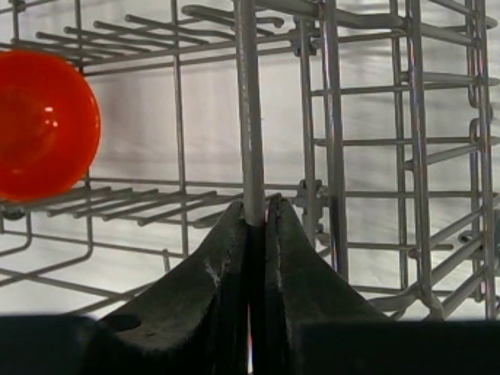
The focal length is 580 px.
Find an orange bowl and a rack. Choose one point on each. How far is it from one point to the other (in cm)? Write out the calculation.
Orange bowl: at (24, 116), depth ≈ 43.9 cm
Rack: at (169, 43), depth ≈ 42.8 cm
Gap across the image ≈ 12.6 cm
Depth gap = 43.9 - 42.8 = 1.1 cm
Distance = √(gap across the image² + depth gap²) = √(12.6² + 1.1²) = 12.6 cm
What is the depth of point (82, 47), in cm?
47.5
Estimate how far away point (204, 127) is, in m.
0.420
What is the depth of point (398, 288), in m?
0.362
